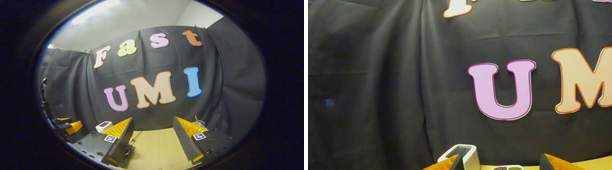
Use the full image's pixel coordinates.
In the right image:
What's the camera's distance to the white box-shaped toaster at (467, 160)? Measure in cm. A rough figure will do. Approx. 56 cm
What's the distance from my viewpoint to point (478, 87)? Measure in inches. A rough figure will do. Approx. 27 in
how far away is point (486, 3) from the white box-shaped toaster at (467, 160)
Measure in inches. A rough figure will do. Approx. 32 in
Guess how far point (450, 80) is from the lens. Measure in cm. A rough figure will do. Approx. 75 cm
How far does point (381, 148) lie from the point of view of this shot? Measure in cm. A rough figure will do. Approx. 63 cm
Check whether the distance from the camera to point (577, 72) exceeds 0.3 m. Yes
